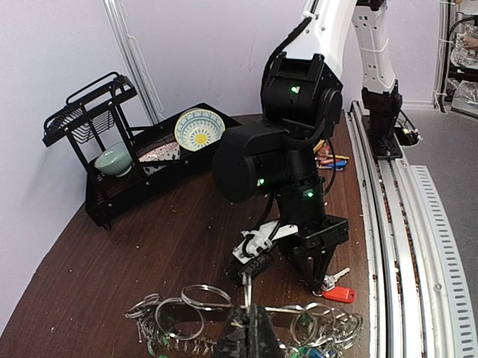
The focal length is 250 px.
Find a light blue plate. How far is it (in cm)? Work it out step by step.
Location: (199, 127)
Opposite edges: (176, 138), (219, 117)
Size in pixels = sqrt((219 - 176)^2 + (138 - 117)^2) = 48 px
True size ≈ 12.0 cm
Distance from the camera = focal length * true size / size in pixels = 250 * 12.0 / 48 = 62.5 cm
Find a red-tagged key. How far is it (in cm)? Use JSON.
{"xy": [344, 294], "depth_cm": 30.2}
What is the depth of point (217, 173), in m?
0.25
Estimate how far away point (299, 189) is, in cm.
27.3
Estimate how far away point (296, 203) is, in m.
0.28
